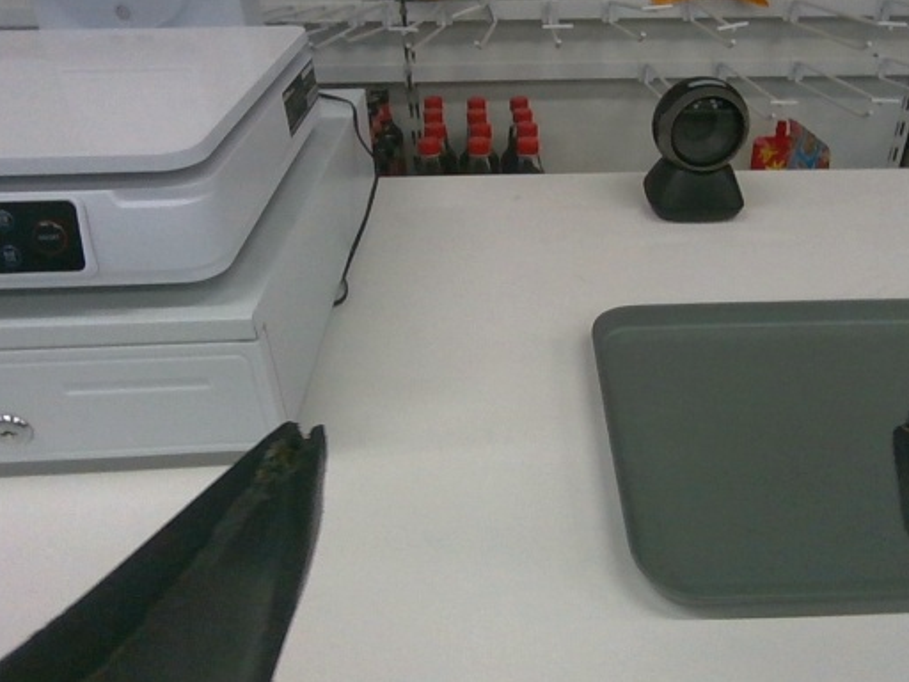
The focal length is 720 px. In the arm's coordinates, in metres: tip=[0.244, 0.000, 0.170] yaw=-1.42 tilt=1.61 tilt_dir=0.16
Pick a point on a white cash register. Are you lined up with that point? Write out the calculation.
White cash register: at (125, 229)
Going straight down, the gripper lands: below the picture
Gap right in the picture ≈ -0.210 m
Gap up in the picture ≈ 0.235 m
Picture right, in the arm's axes = (cos(yaw), sin(yaw)) = (cos(-1.42), sin(-1.42)) = (0.150, -0.989)
Picture up, in the arm's axes = (-sin(yaw), cos(yaw)) = (0.989, 0.150)
Move = gap right × picture right + gap up × picture up = -0.210 × (0.150, -0.989) + 0.235 × (0.989, 0.150) = (0.201, 0.243) m
Goal = tip + move = (0.244, 0.000) + (0.201, 0.243) = (0.445, 0.243) m
Length of the move = √(0.201² + 0.243²) = 0.315 m
Lined up (within 0.02 m)? 0.315 ≥ 0.02, so no
